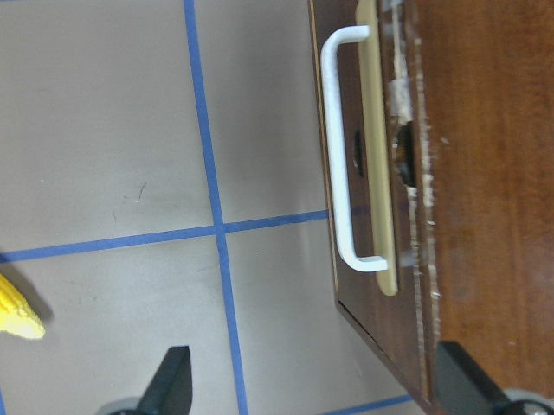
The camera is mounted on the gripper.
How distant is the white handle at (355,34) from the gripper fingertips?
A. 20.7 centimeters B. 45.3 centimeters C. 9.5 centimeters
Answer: A
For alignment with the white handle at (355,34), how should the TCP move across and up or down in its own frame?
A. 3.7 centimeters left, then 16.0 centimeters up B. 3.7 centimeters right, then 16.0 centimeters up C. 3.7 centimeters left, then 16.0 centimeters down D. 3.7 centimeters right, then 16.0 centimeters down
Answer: B
